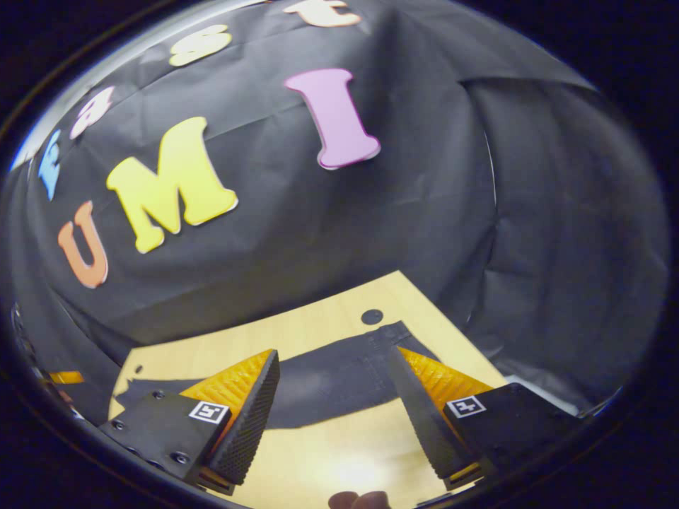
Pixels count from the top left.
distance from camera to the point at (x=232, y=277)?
58.1 cm.
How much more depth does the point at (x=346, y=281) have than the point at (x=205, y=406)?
63.0 cm.
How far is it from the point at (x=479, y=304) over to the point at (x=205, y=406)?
108.9 cm.
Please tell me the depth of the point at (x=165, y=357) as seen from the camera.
54.7 cm.
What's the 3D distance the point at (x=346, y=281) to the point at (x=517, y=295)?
72.5 cm.
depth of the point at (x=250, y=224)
53.1 cm.
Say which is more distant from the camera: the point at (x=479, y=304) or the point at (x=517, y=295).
The point at (x=479, y=304).
